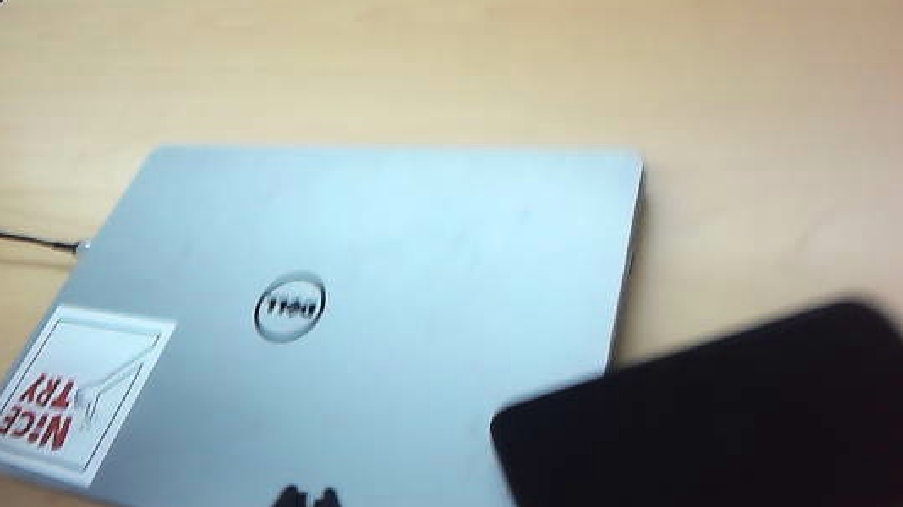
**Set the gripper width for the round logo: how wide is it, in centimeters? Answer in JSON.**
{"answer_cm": 4.1}

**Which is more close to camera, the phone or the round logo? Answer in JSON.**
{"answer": "phone"}

